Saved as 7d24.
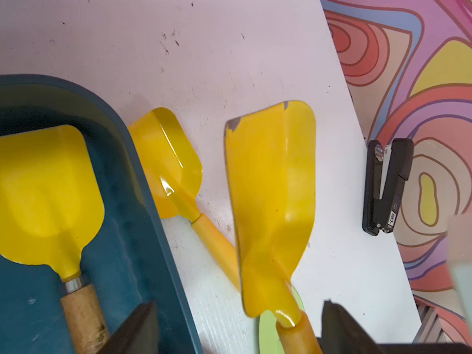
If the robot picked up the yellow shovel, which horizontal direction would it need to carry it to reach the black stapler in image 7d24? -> right
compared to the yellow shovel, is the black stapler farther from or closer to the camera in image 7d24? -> farther
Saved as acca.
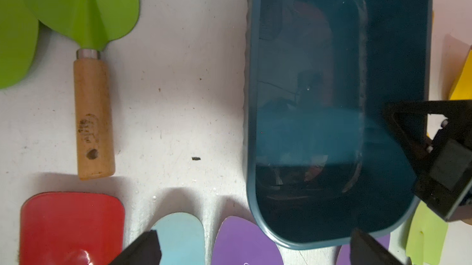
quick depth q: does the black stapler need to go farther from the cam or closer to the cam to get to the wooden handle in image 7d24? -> closer
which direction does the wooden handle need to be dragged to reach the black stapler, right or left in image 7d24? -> right
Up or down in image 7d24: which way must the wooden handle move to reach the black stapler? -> up
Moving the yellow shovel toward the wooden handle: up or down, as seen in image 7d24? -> down
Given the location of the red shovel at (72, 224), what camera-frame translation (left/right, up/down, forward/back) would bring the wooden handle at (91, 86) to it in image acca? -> 2.1 centimetres left; 9.5 centimetres down; 0.9 centimetres forward
